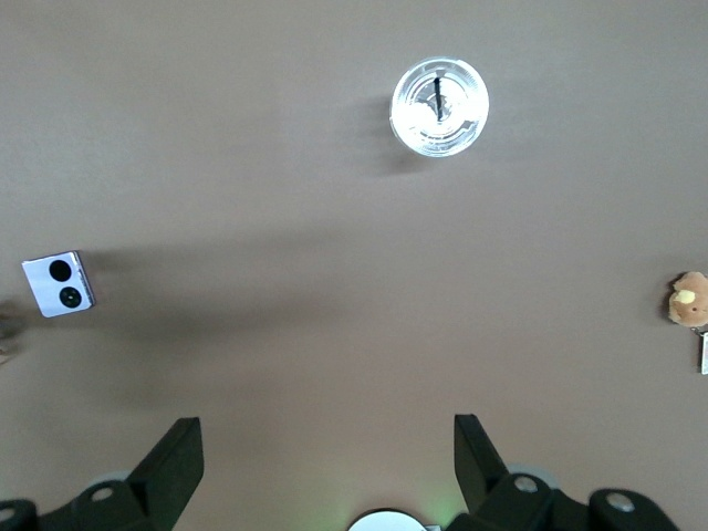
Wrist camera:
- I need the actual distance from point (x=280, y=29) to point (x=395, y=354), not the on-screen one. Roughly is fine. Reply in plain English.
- Point (x=395, y=354) lies at a distance from point (x=280, y=29) of about 47cm.
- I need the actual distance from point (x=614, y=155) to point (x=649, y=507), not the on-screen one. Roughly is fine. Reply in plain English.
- Point (x=649, y=507) lies at a distance from point (x=614, y=155) of about 60cm.
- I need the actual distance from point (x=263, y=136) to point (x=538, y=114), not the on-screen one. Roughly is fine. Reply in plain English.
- Point (x=538, y=114) lies at a distance from point (x=263, y=136) of about 37cm.
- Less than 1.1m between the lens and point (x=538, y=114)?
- yes
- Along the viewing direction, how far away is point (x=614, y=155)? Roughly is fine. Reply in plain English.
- Point (x=614, y=155) is at a depth of 58cm.
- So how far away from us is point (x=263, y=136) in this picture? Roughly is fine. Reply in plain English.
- The camera sees point (x=263, y=136) at a depth of 57cm.
